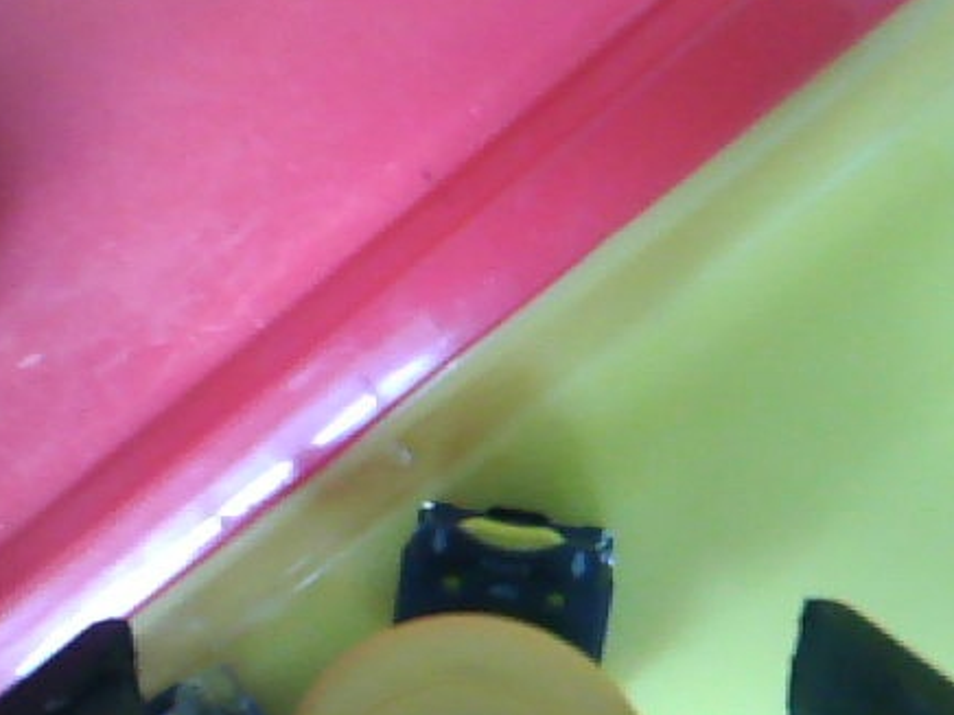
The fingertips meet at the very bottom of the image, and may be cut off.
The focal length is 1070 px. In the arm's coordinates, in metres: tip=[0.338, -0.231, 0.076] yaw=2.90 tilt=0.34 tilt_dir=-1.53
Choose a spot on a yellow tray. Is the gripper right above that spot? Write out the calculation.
Yellow tray: pixel (856, 374)
Where the gripper would land: (487, 694)
Offset right in the image ≈ 0.054 m
Offset up in the image ≈ 0.033 m
Image right, in the arm's axes = (cos(yaw), sin(yaw)) = (cos(2.90), sin(2.90)) = (-0.971, 0.239)
Image up, in the arm's axes = (-sin(yaw), cos(yaw)) = (-0.239, -0.971)
Move = offset right × image right + offset up × image up = 0.054 × (-0.971, 0.239) + 0.033 × (-0.239, -0.971) = (-0.060, -0.019) m
Goal = tip + move = (0.338, -0.231) + (-0.060, -0.019) = (0.278, -0.250) m
Length of the move = √((-0.060)² + (-0.019)²) = 0.063 m
Lined up (within 0.02 m)? 0.063 ≥ 0.02, so no
